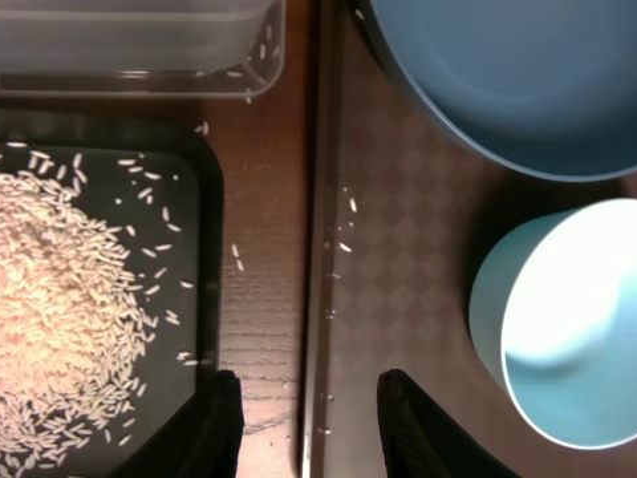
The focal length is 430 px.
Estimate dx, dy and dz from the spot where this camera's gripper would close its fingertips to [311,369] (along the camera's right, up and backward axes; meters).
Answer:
(0.000, -0.034, -0.128)

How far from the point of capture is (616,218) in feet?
0.716

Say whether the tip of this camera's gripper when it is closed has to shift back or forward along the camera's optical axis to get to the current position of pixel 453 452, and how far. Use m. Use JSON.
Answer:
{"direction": "back", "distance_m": 0.035}

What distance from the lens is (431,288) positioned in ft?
0.766

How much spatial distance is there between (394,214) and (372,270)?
0.102 ft

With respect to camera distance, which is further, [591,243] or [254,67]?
[591,243]

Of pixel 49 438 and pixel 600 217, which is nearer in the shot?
pixel 49 438

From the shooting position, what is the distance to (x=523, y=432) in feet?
0.848

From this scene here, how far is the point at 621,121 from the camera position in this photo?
22.2 cm

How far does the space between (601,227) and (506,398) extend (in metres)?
0.110

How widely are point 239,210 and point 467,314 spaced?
13.7 centimetres

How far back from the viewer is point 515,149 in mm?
220

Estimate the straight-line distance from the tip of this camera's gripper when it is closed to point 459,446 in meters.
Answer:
0.042

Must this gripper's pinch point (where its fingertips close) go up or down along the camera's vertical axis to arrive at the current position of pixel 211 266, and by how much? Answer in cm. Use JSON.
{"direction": "up", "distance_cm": 2.1}

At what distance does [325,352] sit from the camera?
8.81 inches

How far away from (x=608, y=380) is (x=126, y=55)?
0.298m

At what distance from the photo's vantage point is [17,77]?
0.176 meters

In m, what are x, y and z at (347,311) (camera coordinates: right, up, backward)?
(0.015, -0.037, -0.224)

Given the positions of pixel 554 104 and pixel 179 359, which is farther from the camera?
pixel 554 104

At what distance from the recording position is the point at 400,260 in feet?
0.746

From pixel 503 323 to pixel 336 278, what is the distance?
80 mm

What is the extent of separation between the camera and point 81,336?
19.3cm

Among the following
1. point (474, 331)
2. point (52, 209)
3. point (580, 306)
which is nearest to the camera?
point (52, 209)

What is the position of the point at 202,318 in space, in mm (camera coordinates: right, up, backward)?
(-56, -38, -206)

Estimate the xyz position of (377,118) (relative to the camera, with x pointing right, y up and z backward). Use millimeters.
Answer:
(29, 60, -216)

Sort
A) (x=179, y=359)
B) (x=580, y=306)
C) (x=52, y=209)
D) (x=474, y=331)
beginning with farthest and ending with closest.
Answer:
(x=580, y=306), (x=474, y=331), (x=179, y=359), (x=52, y=209)

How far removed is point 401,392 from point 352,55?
0.575 feet
